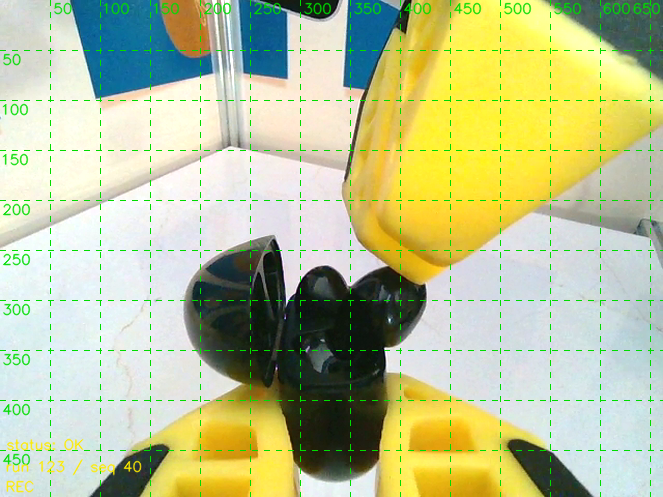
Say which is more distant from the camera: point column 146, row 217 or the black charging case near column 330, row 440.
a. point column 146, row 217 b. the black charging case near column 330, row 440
a
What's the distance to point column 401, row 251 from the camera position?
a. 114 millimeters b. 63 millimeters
b
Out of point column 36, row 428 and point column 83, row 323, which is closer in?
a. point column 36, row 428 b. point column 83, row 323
a
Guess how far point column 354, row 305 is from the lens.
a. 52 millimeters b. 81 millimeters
b
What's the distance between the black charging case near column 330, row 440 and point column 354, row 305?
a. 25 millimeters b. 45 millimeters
a
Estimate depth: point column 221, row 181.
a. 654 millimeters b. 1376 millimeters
a
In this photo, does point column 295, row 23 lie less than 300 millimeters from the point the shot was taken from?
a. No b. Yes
a
